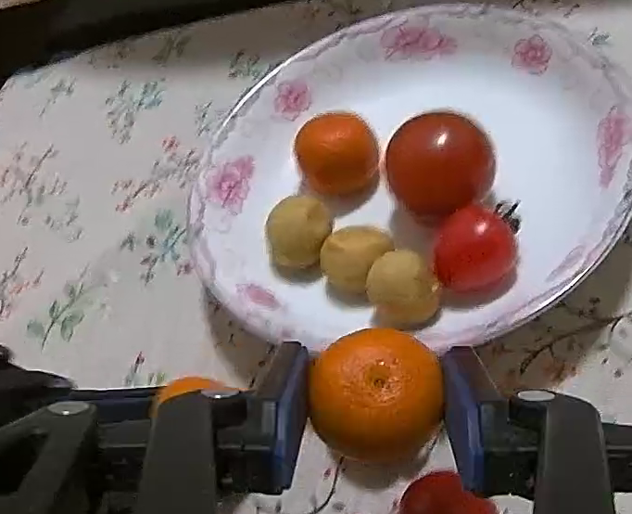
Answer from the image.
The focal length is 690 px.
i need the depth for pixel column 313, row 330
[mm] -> Looks like 242 millimeters.
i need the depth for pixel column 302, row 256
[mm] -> Looks like 271 millimeters.
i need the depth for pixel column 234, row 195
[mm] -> Looks like 302 millimeters.
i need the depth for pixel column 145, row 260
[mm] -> Looks like 327 millimeters.
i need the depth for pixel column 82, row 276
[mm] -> Looks like 334 millimeters.
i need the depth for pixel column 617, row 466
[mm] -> Looks like 90 millimeters.
